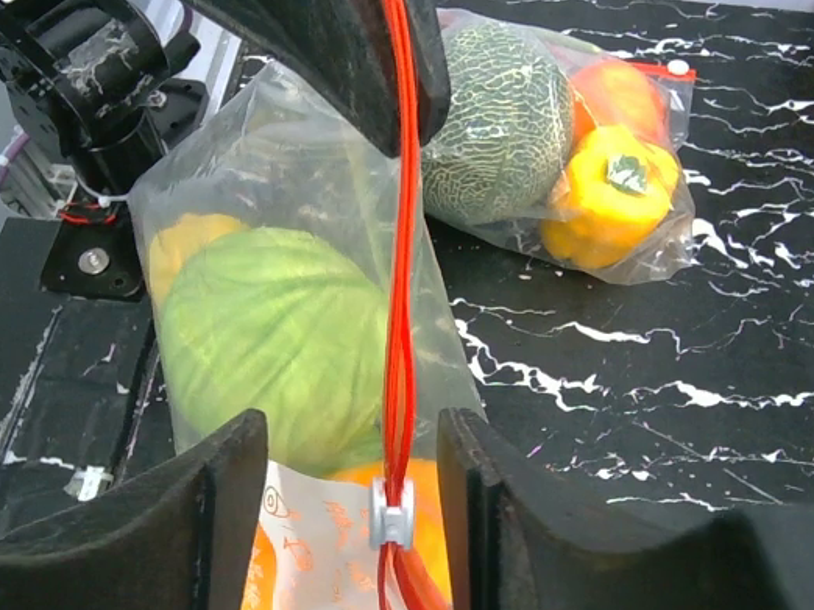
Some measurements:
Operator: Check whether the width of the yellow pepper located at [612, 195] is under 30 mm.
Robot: no
